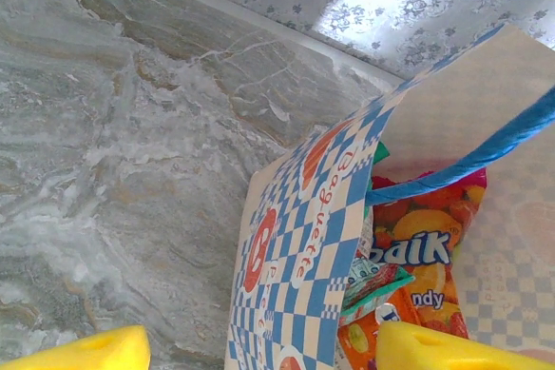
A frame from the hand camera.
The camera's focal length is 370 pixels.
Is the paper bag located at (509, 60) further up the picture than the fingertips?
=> yes
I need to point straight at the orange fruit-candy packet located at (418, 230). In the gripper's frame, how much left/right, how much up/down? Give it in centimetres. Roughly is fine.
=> 12 right / 6 down
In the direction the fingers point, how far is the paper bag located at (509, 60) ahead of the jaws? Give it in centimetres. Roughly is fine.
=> 10
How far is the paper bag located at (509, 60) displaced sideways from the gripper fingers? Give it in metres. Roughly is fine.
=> 0.11 right
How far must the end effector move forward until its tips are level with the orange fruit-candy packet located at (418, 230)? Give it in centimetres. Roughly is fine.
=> 17
